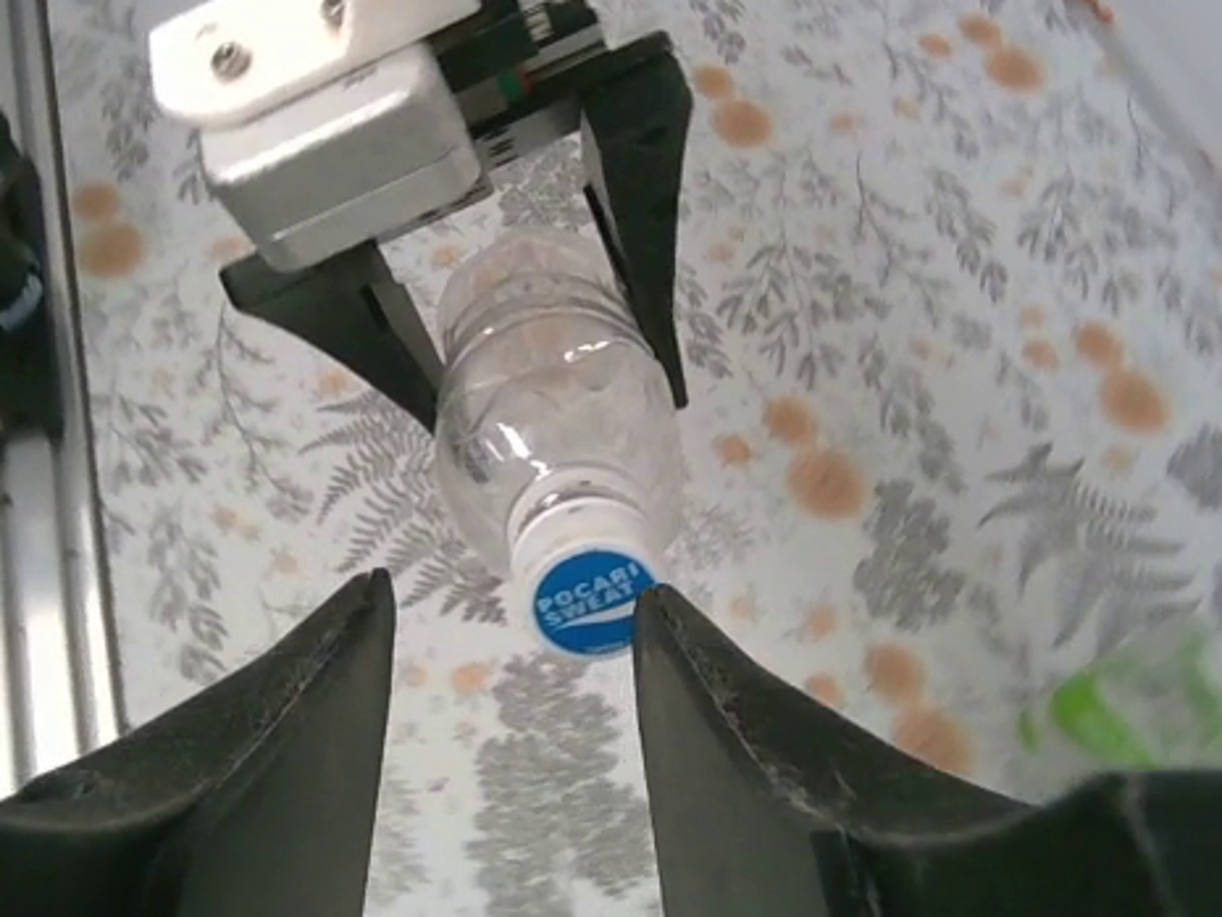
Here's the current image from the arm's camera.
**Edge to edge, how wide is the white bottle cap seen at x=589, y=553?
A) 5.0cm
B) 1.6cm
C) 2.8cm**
C

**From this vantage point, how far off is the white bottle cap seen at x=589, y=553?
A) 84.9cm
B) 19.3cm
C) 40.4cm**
B

